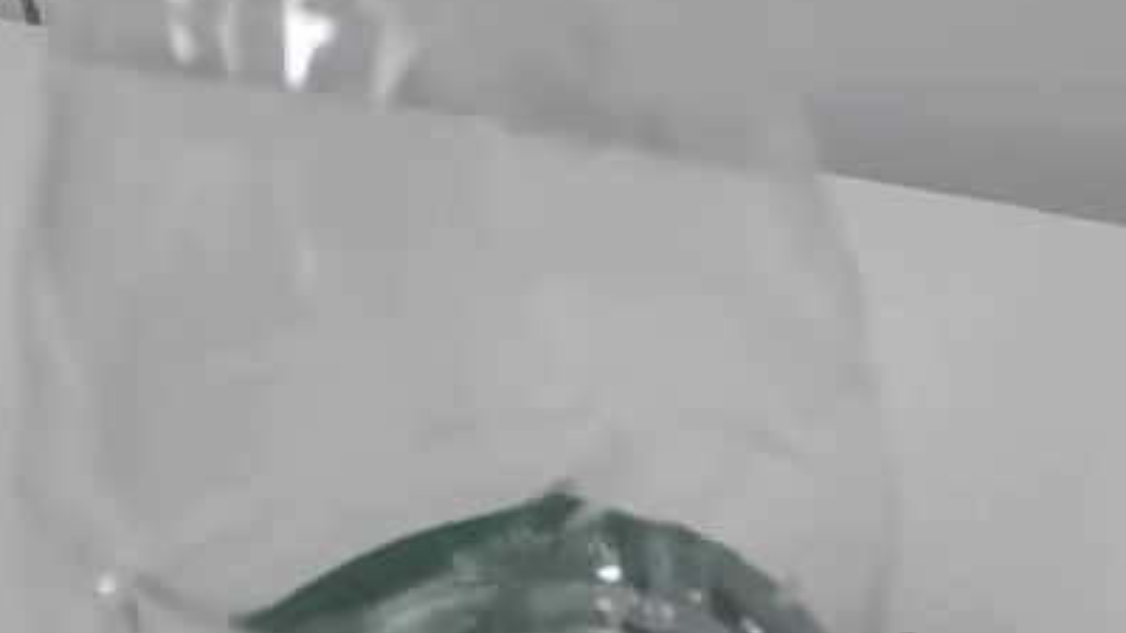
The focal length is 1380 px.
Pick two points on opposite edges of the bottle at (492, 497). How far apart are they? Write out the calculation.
Physical size ≈ 17.1 cm
Edges: (23, 497), (890, 497)
Apparent size = 890 - 23 = 867 px
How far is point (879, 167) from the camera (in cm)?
38.3
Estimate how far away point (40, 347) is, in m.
0.33
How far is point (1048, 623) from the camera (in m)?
0.23
